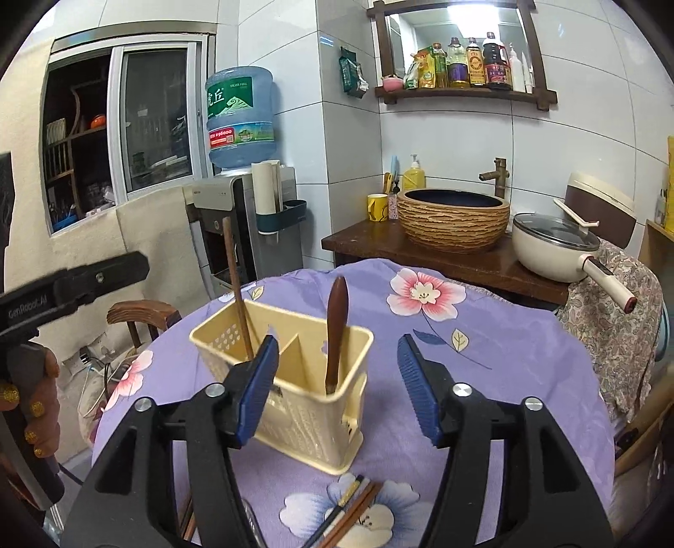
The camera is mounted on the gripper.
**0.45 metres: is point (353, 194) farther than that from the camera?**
yes

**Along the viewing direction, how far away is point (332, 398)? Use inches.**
approx. 5.4 inches

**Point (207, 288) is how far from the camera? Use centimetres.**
approx. 108.8 centimetres

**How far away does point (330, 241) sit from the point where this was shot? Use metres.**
approx. 0.874 metres

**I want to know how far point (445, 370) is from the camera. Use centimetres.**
approx. 8.8 centimetres

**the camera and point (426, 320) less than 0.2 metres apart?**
no

